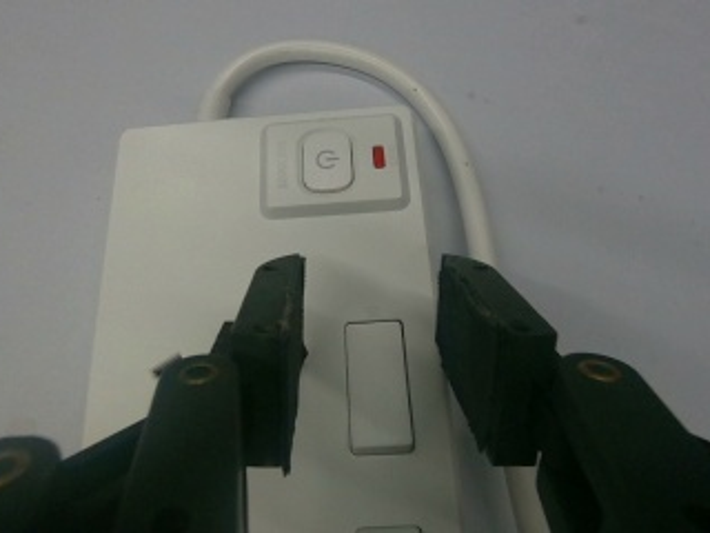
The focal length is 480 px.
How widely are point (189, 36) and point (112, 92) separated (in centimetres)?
3.6

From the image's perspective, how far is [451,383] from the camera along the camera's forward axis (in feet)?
0.348

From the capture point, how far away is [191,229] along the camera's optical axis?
12.6cm

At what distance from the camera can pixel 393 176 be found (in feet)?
0.418

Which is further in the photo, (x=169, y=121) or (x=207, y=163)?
(x=169, y=121)

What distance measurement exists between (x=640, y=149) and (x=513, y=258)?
0.189 ft

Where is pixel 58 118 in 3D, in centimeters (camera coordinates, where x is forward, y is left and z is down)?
(16.9, 10.8, -5.4)

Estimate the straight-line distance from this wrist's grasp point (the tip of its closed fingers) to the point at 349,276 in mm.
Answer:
10

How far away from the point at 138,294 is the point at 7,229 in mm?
72

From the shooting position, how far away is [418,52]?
0.175 meters

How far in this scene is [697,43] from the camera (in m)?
0.173

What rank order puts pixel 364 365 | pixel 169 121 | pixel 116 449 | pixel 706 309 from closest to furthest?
pixel 116 449 → pixel 364 365 → pixel 706 309 → pixel 169 121

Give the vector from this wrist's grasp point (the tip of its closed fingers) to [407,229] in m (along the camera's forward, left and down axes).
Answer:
(0.012, -0.010, -0.016)

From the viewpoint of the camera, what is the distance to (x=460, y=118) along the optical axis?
16.5cm

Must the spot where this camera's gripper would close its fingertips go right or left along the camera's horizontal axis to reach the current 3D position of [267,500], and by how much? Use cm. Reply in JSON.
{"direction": "left", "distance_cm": 2.2}

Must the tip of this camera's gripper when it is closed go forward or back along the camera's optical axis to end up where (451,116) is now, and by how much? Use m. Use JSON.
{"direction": "forward", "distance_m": 0.053}

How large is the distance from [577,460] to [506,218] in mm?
101

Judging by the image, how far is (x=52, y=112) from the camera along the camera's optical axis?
0.557 feet

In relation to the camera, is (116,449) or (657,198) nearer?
(116,449)

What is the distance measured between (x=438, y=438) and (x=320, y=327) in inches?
1.43

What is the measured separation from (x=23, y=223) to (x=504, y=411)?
0.160 metres

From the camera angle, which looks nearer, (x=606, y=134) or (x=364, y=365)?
(x=364, y=365)

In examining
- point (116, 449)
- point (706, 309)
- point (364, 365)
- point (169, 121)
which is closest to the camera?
point (116, 449)

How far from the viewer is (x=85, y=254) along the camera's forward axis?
0.151 metres

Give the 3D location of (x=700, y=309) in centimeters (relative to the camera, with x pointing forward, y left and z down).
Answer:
(14.2, -9.8, 1.2)

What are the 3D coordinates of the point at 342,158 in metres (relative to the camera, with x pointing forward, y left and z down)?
(0.129, 0.003, -0.029)

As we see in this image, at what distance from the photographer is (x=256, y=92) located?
0.170 metres
